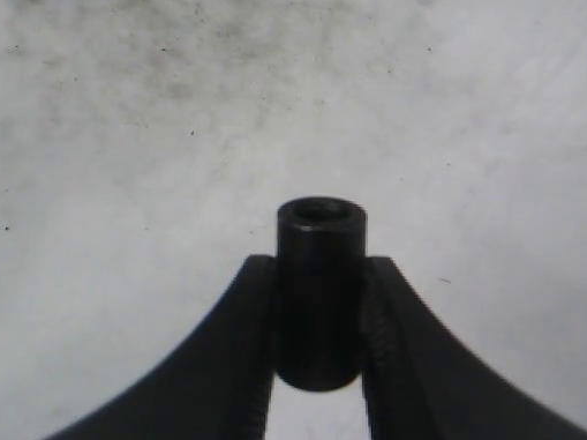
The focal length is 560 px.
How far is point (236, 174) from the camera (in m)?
0.273
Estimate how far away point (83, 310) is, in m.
0.279
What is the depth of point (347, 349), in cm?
10.9
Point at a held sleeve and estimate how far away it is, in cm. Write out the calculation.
Pixel: (318, 236)
Endpoints: (318, 391), (322, 197)
Span in pixels = √((322 − 318)² + (391 − 197)²) = 194 px
Actual span ≈ 3.7 cm
Distance from the camera = focal length × actual span ÷ span in pixels = 560 × 3.7 ÷ 194 = 10.7 cm
